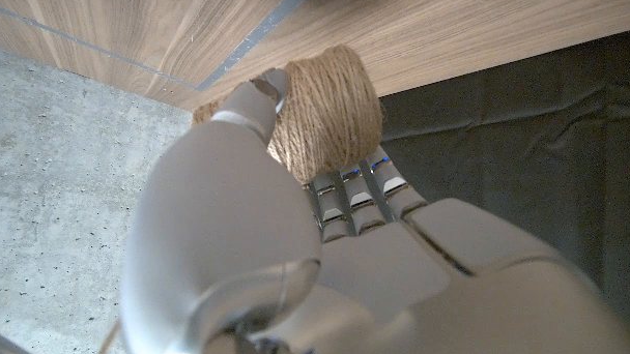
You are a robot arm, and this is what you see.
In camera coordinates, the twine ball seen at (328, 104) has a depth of 4.6 in.
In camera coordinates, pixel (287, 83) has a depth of 4.5 in.
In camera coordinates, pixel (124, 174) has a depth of 25.4 in.
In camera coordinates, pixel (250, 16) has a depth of 12.2 in.
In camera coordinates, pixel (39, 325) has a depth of 20.8 in.
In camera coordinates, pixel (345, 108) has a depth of 4.6 in.
